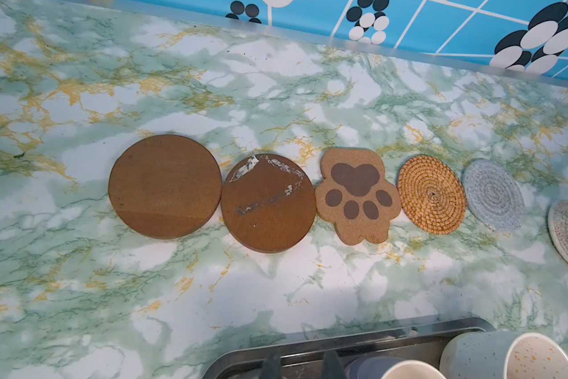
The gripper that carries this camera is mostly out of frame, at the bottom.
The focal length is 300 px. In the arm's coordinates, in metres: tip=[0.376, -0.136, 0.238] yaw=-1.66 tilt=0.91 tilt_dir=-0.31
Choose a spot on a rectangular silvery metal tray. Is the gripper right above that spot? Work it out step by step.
Rectangular silvery metal tray: at (417, 341)
Where the gripper would land: (234, 345)
Gap right in the picture ~ 0.202 m
Gap up in the picture ~ 0.002 m
Picture right, in the arm's axes = (cos(yaw), sin(yaw)) = (cos(-1.66), sin(-1.66)) = (-0.089, -0.996)
Picture up, in the arm's axes = (-sin(yaw), cos(yaw)) = (0.996, -0.089)
Move = gap right * picture right + gap up * picture up = 0.202 * (-0.089, -0.996) + 0.002 * (0.996, -0.089) = (-0.016, -0.201) m
New position = tip + move = (0.376, -0.136) + (-0.016, -0.201) = (0.360, -0.337) m
Length of the move = sqrt((-0.016)**2 + (-0.201)**2) = 0.202 m
Lined up (within 0.02 m)? 0.202 >= 0.02, so no
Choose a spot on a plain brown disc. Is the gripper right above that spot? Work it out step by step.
Plain brown disc: at (164, 177)
Where the gripper would land: (234, 345)
Gap right in the picture ~ -0.087 m
Gap up in the picture ~ 0.153 m
Picture right, in the arm's axes = (cos(yaw), sin(yaw)) = (cos(-1.66), sin(-1.66)) = (-0.089, -0.996)
Picture up, in the arm's axes = (-sin(yaw), cos(yaw)) = (0.996, -0.089)
Move = gap right * picture right + gap up * picture up = -0.087 * (-0.089, -0.996) + 0.153 * (0.996, -0.089) = (0.160, 0.073) m
New position = tip + move = (0.376, -0.136) + (0.160, 0.073) = (0.536, -0.063) m
Length of the move = sqrt(0.160**2 + 0.073**2) = 0.176 m
Lined up (within 0.02 m)? 0.176 >= 0.02, so no
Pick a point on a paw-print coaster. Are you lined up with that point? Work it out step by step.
Paw-print coaster: at (357, 197)
Where the gripper would land: (234, 345)
Gap right in the picture ~ 0.140 m
Gap up in the picture ~ 0.157 m
Picture right, in the arm's axes = (cos(yaw), sin(yaw)) = (cos(-1.66), sin(-1.66)) = (-0.089, -0.996)
Picture up, in the arm's axes = (-sin(yaw), cos(yaw)) = (0.996, -0.089)
Move = gap right * picture right + gap up * picture up = 0.140 * (-0.089, -0.996) + 0.157 * (0.996, -0.089) = (0.144, -0.153) m
New position = tip + move = (0.376, -0.136) + (0.144, -0.153) = (0.520, -0.289) m
Length of the move = sqrt(0.144**2 + (-0.153)**2) = 0.210 m
Lined up (within 0.02 m)? 0.210 >= 0.02, so no
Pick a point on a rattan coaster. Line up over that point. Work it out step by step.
Rattan coaster: at (429, 184)
Where the gripper would land: (234, 345)
Gap right in the picture ~ 0.249 m
Gap up in the picture ~ 0.186 m
Picture right, in the arm's axes = (cos(yaw), sin(yaw)) = (cos(-1.66), sin(-1.66)) = (-0.089, -0.996)
Picture up, in the arm's axes = (-sin(yaw), cos(yaw)) = (0.996, -0.089)
Move = gap right * picture right + gap up * picture up = 0.249 * (-0.089, -0.996) + 0.186 * (0.996, -0.089) = (0.163, -0.265) m
New position = tip + move = (0.376, -0.136) + (0.163, -0.265) = (0.539, -0.401) m
Length of the move = sqrt(0.163**2 + (-0.265)**2) = 0.311 m
Already lined up (within 0.02 m)? 0.311 >= 0.02, so no
